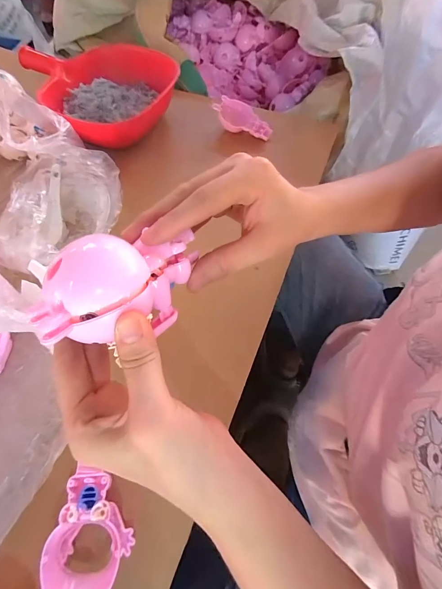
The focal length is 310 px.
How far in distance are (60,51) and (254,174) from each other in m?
0.697

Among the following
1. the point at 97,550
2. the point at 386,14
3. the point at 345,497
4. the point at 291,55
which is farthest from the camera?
the point at 291,55

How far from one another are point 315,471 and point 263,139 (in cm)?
46.4

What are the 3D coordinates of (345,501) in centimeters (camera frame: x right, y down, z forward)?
(11.6, 19.6, 33.9)

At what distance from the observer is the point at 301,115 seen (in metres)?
0.521

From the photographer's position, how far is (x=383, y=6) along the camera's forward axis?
491mm

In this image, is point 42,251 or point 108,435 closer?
point 108,435

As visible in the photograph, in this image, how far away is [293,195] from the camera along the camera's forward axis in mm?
217

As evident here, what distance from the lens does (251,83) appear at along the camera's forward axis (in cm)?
66.1

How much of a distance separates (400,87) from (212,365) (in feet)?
2.010

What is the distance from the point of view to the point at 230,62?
0.678 metres

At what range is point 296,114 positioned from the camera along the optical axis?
0.520 m

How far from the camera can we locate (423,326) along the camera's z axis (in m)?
0.212

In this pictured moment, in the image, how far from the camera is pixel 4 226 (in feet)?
1.140

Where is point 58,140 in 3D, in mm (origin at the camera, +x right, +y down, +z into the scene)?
(-226, -213, 374)

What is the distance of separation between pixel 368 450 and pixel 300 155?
0.426m

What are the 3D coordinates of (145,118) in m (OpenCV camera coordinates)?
(-0.116, -0.268, 0.419)

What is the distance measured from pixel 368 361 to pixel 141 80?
0.566 metres

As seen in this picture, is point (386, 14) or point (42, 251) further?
point (386, 14)

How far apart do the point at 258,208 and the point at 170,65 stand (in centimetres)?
45.6

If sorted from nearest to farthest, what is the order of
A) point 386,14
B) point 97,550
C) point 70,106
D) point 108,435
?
point 108,435
point 97,550
point 70,106
point 386,14

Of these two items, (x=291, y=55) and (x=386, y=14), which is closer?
(x=386, y=14)

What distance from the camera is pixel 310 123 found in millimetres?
509
